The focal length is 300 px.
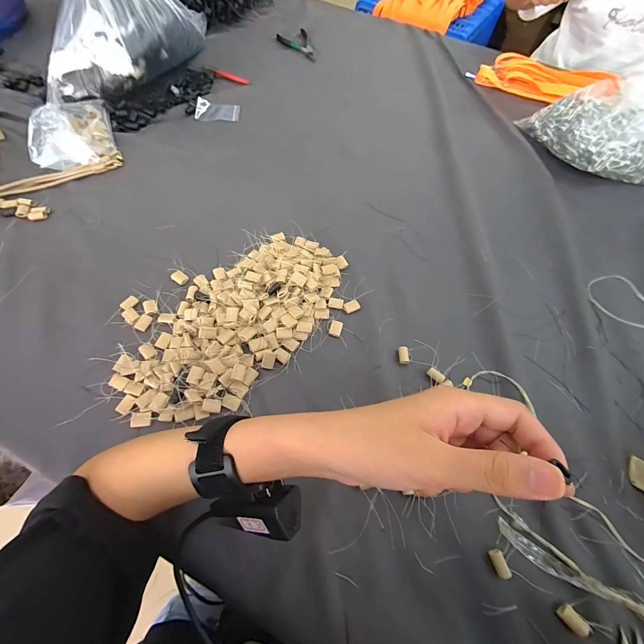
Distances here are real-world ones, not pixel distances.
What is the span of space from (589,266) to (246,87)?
0.741m

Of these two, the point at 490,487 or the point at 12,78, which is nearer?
the point at 490,487

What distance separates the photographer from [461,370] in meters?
0.384

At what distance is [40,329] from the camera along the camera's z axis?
37.7 centimetres

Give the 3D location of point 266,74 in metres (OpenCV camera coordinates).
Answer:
(-0.125, -0.558, 0.685)

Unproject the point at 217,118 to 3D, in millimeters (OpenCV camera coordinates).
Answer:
(-208, -405, 608)

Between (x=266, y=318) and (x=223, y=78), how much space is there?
625 millimetres

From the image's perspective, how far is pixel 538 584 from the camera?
0.943ft

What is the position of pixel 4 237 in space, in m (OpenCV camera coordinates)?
(-0.461, -0.122, 0.443)

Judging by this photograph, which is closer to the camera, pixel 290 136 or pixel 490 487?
pixel 490 487

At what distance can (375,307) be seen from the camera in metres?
0.416

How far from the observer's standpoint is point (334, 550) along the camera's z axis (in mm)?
287

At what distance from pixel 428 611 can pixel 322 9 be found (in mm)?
1240

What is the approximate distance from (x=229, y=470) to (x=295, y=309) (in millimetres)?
225

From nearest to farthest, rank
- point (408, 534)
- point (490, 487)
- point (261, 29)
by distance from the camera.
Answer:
point (490, 487) → point (408, 534) → point (261, 29)

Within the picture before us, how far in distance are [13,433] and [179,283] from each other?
23.6cm

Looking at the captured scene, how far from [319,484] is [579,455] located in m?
0.291

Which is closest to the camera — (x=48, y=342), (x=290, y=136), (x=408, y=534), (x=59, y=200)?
(x=408, y=534)

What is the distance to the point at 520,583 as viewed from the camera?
28.6cm

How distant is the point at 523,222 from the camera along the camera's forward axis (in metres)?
0.504

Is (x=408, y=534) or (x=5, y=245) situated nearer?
(x=408, y=534)

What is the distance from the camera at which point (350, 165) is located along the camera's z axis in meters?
0.565

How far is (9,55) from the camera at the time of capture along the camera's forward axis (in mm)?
681
